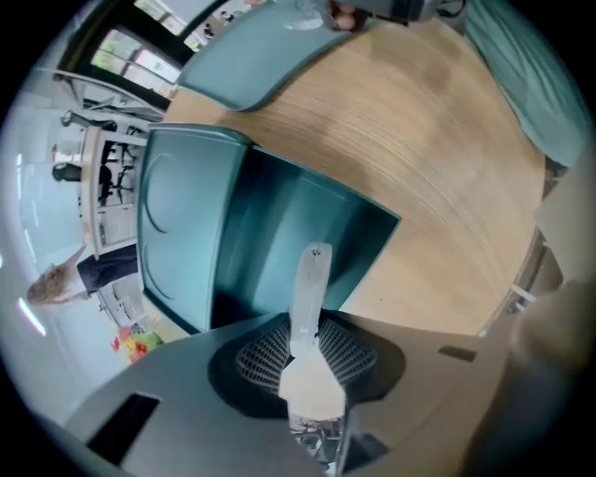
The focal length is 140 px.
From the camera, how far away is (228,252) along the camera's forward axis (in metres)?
0.157

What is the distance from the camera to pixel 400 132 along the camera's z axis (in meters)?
0.126

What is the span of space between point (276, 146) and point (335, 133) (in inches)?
2.90

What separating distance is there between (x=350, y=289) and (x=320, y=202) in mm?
98

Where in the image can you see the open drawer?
[270, 233]

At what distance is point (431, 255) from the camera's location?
0.152m

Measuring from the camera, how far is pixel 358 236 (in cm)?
15.7

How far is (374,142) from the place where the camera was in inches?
5.32

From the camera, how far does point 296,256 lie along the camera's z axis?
17.6 cm

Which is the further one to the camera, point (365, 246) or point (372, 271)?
point (372, 271)

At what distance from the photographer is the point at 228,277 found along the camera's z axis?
195 millimetres

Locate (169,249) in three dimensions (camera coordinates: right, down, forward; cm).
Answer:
(-15.2, 0.9, 12.7)

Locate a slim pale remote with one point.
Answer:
(310, 283)

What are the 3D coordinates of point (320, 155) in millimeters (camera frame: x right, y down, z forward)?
(24, -101, 149)

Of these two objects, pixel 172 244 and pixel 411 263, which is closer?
pixel 172 244

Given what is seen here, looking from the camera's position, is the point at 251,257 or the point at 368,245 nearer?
the point at 368,245

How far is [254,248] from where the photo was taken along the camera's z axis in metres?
0.182

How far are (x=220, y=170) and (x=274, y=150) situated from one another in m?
0.087
